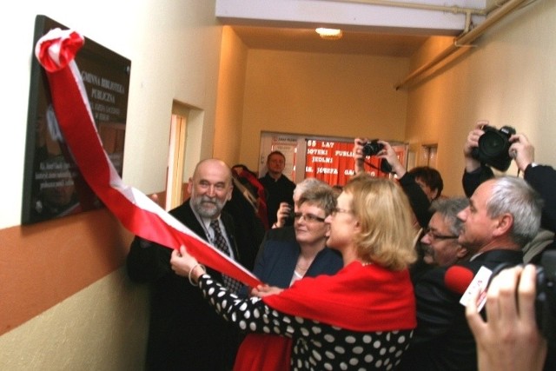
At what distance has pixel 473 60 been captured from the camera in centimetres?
468

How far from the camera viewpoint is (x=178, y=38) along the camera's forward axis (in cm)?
319

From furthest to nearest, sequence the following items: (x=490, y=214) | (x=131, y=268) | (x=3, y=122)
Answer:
(x=131, y=268)
(x=490, y=214)
(x=3, y=122)

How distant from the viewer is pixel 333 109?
26.5 ft

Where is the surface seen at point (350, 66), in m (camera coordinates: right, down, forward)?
(0.97, -1.59, 8.07)

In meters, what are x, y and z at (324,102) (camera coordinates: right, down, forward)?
(0.62, -1.10, 8.06)

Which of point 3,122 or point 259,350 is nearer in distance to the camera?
point 3,122

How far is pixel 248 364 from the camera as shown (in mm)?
2031

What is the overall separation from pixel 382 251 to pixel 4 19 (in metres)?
1.15

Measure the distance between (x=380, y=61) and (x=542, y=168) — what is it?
236 inches

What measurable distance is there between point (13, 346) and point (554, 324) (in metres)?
1.41

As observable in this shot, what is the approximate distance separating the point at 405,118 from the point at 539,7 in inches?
188

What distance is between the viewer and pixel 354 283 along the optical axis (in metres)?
1.69

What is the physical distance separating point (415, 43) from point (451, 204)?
508 centimetres

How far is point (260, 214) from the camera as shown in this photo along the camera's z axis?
16.7 feet

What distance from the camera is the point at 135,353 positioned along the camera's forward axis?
9.28 feet

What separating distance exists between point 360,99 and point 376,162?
2.85ft

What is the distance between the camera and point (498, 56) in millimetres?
4008

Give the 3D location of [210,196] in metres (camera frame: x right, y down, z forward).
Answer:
(-0.31, 0.05, 2.74)

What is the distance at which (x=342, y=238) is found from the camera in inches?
71.6

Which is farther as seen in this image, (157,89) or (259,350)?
(157,89)

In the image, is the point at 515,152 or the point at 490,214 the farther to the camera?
the point at 515,152

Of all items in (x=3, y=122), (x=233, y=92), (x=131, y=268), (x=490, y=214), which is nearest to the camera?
(x=3, y=122)
